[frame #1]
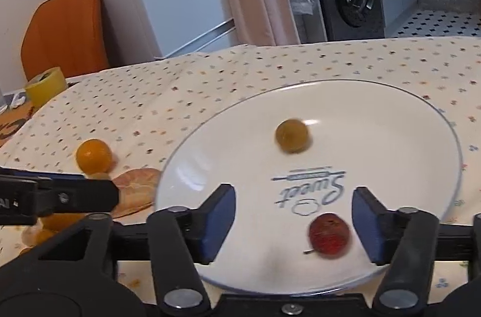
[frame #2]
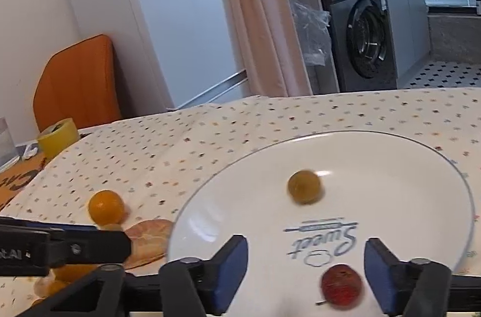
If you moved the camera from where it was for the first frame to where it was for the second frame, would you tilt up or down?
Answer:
up
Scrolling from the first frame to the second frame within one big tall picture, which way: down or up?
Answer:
up
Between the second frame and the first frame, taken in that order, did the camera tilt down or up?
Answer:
down
